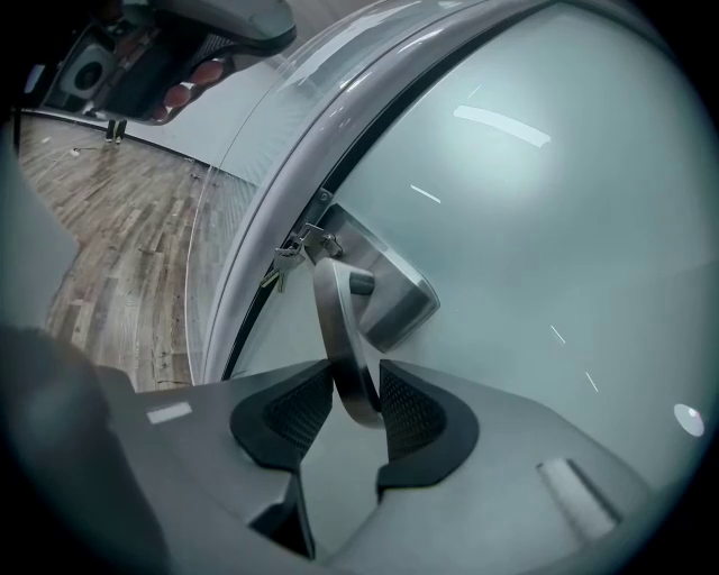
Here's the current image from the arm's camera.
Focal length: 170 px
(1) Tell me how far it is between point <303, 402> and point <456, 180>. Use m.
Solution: I get 0.158 metres.
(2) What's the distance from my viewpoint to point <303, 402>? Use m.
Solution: Maybe 0.067 metres.
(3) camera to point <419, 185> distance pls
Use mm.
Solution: Around 109 millimetres.
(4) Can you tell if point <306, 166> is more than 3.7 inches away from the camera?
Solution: Yes.
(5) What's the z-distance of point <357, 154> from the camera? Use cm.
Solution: Maybe 14.2 centimetres.
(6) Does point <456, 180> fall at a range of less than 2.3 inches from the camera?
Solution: No.
